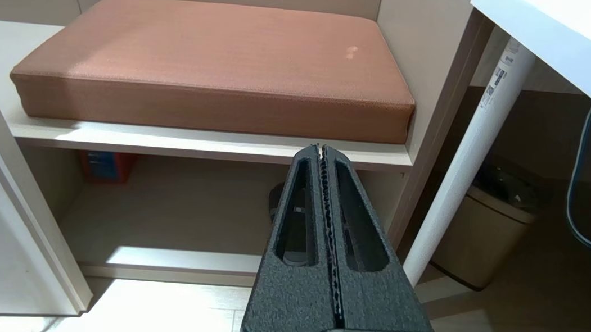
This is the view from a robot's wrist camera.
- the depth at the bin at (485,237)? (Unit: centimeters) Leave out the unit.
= 83.1
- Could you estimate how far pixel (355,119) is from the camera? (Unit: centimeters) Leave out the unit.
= 63.6
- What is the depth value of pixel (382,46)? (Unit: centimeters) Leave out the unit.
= 79.3
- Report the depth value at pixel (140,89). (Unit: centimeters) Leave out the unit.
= 59.5
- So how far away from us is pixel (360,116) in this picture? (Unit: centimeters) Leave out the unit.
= 63.2
